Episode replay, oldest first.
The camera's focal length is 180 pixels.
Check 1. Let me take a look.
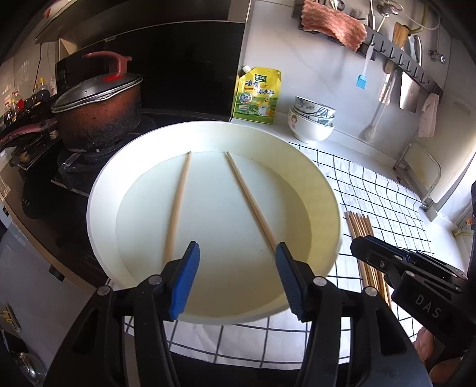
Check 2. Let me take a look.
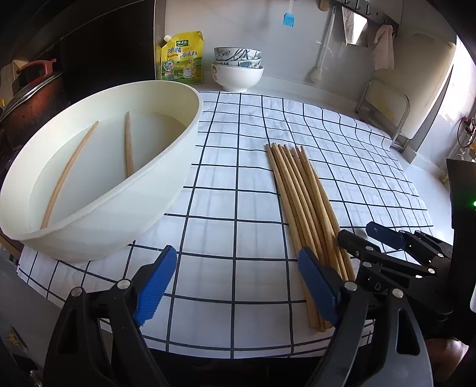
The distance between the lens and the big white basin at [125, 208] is 10.0 centimetres.
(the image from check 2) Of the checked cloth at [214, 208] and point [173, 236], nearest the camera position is point [173, 236].
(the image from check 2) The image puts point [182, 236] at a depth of 15.9 centimetres.
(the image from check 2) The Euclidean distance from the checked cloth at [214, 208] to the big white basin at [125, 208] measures 9.5 centimetres.
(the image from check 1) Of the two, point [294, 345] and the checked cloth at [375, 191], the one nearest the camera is point [294, 345].
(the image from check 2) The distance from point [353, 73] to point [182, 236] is 67.2 centimetres.
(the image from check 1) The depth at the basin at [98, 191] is 15.8 centimetres.
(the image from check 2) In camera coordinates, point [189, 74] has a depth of 42.2 centimetres.
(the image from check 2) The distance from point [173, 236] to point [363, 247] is 17.0 centimetres.
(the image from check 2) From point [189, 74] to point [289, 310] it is 56.8 centimetres.
